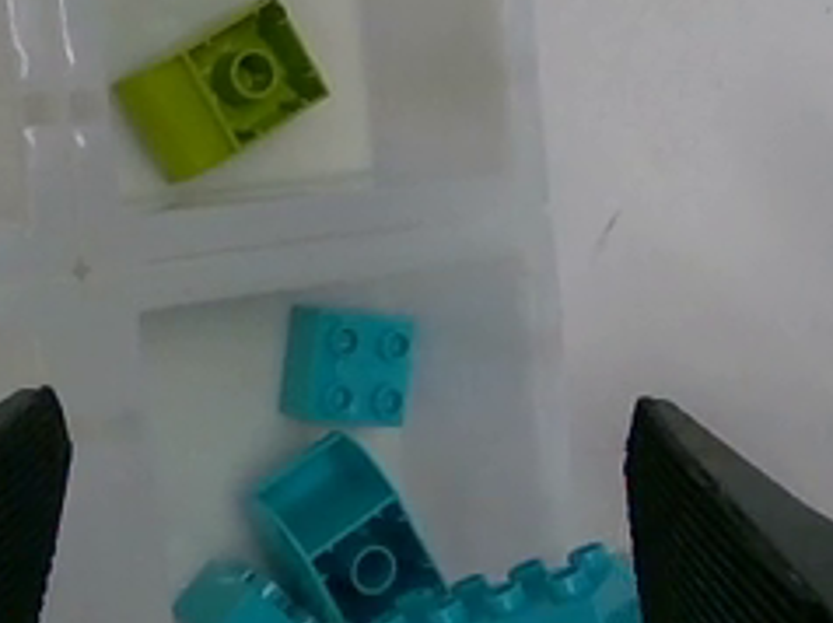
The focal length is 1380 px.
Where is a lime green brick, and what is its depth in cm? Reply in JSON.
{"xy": [225, 89], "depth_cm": 37.4}
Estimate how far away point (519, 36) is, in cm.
34.6
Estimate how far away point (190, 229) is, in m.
0.31
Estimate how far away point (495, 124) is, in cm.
35.1
